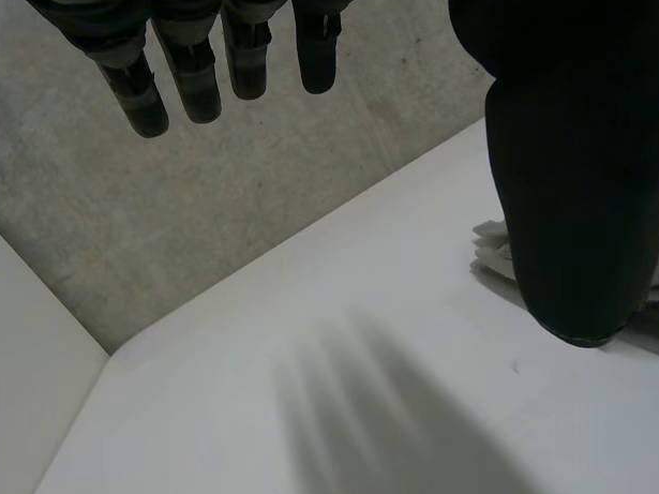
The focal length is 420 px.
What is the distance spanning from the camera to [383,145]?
0.72 m

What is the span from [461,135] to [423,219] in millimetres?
297

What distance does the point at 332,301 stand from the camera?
42.8cm

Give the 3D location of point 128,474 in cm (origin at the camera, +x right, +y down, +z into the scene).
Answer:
(-16.8, 18.9, 34.6)

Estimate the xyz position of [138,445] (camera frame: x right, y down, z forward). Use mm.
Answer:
(-173, 180, 379)

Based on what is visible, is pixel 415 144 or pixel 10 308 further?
pixel 415 144

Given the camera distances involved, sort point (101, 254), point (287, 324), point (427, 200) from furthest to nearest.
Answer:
1. point (101, 254)
2. point (427, 200)
3. point (287, 324)

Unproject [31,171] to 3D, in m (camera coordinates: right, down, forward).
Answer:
(-0.433, -0.109, 0.612)

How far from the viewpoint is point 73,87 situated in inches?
23.54

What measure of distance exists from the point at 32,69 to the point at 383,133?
20.47 inches

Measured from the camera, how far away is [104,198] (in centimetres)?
64.1

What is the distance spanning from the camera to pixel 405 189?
24.28 inches

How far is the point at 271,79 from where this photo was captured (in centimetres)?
65.5

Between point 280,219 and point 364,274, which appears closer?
point 364,274

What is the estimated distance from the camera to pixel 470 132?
0.70 m

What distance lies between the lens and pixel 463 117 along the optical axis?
0.74 meters

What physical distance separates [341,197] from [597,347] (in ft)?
1.76

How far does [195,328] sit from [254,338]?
0.16 metres

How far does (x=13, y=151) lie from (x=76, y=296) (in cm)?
22.9

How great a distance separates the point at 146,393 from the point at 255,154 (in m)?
0.39

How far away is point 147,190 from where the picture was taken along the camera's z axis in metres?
0.65

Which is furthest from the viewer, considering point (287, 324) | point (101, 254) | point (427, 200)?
point (101, 254)

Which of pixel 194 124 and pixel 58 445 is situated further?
pixel 194 124
